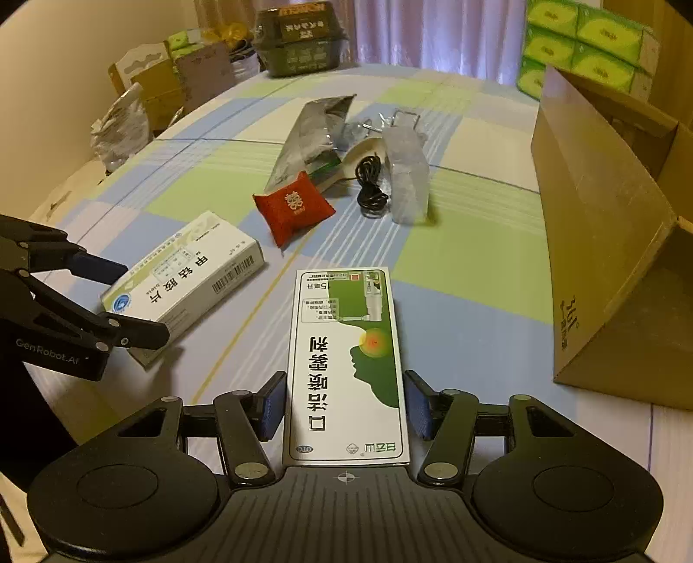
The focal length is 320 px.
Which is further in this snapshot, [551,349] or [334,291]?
[551,349]

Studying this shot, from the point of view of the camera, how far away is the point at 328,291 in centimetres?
16.1

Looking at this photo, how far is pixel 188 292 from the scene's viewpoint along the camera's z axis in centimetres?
19.9

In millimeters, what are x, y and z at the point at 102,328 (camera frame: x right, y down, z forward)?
(-126, 15, 133)

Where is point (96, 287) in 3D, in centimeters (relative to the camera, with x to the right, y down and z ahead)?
(-24.0, -1.2, 24.6)

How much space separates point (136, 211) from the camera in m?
0.317

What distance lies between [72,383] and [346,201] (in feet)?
0.955

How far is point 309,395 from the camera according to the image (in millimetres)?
124

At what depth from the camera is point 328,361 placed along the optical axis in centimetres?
13.5

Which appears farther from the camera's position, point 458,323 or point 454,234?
point 454,234

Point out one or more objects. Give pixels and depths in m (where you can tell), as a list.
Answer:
- clear plastic case [407,173]
- dark green box [299,39]: 0.509 m
- green-and-white spray box [346,368]: 0.132 m
- tablecloth [468,259]: 0.237 m
- coiled black cable [370,186]
- open cardboard carton [607,242]: 0.126 m

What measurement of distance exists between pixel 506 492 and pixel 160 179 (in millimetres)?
458

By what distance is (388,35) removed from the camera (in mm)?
1130

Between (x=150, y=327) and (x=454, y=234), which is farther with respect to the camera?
(x=454, y=234)

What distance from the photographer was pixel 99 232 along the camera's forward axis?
303 mm

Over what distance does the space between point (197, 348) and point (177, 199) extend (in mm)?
209

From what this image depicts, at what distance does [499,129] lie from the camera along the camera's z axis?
15.12 inches

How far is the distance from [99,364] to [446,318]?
0.664 feet
